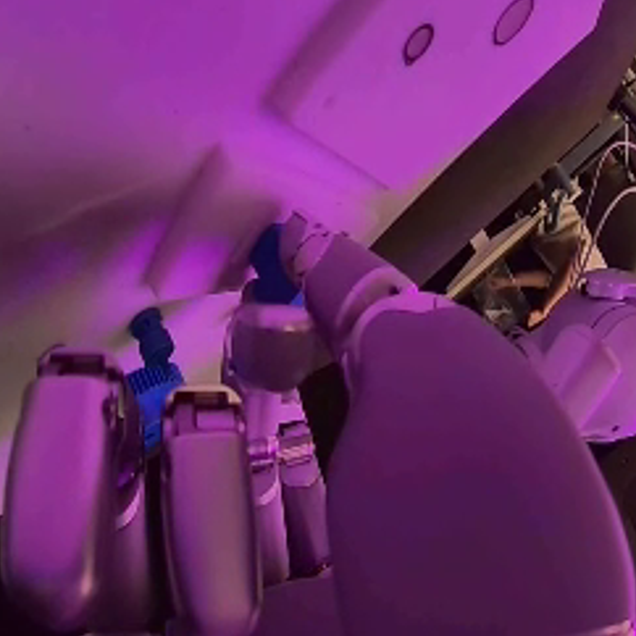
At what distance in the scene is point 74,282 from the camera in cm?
9.4

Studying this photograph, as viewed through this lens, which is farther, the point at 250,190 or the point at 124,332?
the point at 124,332

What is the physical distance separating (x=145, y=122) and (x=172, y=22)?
0.020 m

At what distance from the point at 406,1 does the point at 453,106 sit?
0.240ft

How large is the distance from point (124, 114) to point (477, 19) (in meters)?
0.109

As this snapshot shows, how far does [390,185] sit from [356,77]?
78 millimetres

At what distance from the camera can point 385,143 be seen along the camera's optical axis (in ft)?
0.442

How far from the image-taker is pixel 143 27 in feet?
0.192

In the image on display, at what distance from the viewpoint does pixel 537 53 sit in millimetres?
142

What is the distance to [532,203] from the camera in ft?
4.360

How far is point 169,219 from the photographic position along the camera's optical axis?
0.105 m

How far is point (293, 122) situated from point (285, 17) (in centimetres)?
2.5

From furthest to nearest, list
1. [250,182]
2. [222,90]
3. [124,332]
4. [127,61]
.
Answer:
[124,332], [250,182], [222,90], [127,61]

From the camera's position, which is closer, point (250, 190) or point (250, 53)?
point (250, 53)

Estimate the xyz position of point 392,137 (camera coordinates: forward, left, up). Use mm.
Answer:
(135, -29, 58)

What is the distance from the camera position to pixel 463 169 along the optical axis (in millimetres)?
245

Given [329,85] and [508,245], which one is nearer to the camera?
[329,85]

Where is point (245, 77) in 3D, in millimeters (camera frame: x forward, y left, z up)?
(84, 19, 50)

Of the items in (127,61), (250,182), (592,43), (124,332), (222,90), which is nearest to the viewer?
(127,61)

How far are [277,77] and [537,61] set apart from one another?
149 mm

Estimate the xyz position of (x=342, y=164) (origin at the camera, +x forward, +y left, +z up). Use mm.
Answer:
(141, -10, 51)

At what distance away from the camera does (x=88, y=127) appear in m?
0.065

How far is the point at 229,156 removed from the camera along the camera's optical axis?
9.7 centimetres
